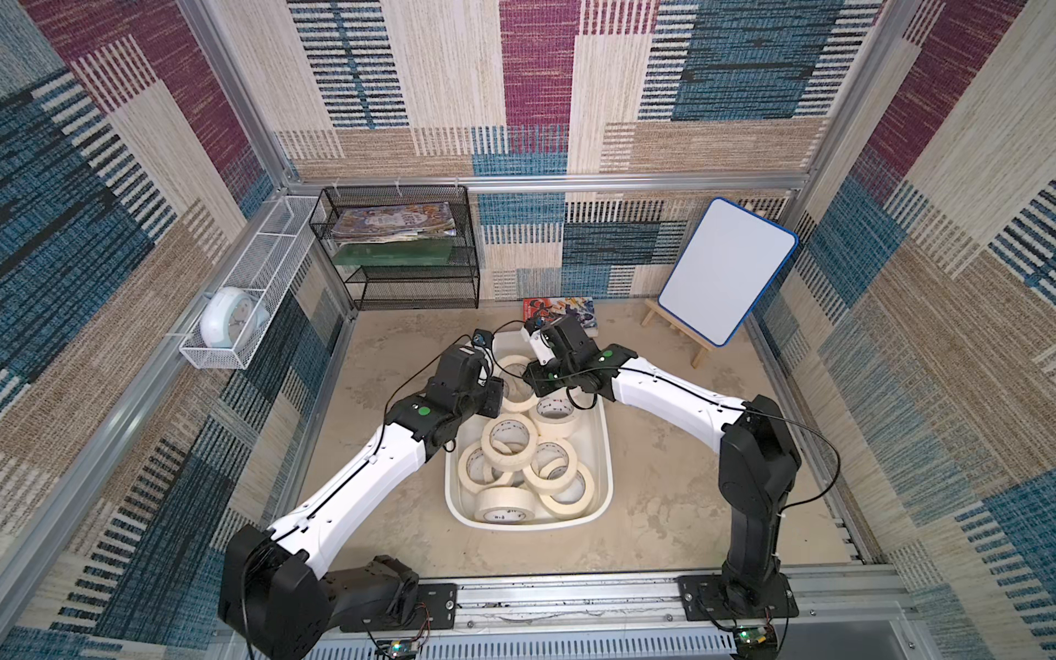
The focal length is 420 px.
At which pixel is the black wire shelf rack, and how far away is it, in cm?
(414, 243), 82.9 cm
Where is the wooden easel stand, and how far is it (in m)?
(666, 317), 1.088 m
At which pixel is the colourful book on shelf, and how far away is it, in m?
(423, 219), 0.878 m
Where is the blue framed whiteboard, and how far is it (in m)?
(731, 253), 0.877 m
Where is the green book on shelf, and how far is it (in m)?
(424, 251), 1.041 m
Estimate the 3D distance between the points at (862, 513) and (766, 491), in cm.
57.1
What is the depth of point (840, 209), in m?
0.897
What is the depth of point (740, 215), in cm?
91.2
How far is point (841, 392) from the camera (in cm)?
91.0
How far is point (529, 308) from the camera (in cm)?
120.5
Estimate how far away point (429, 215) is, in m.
0.905
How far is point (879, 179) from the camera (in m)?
0.796
